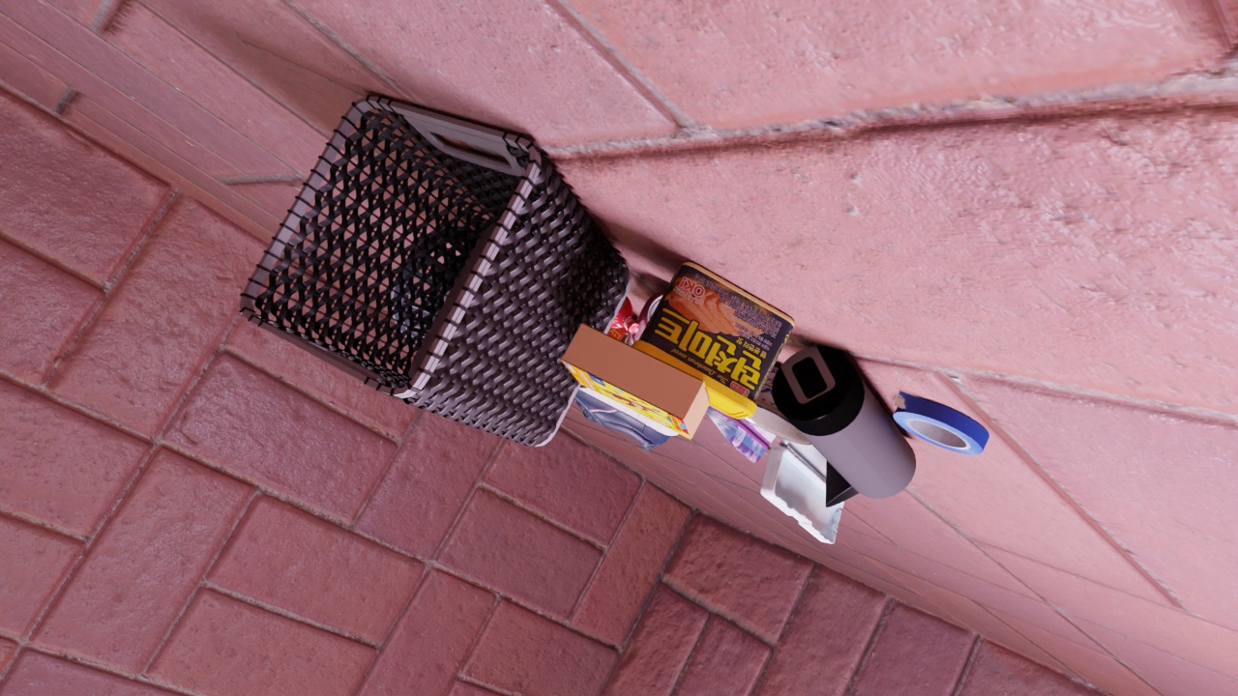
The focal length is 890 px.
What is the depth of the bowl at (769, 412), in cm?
104.3
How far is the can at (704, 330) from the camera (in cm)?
86.0
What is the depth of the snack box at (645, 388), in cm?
83.7
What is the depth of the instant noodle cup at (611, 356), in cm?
117.4
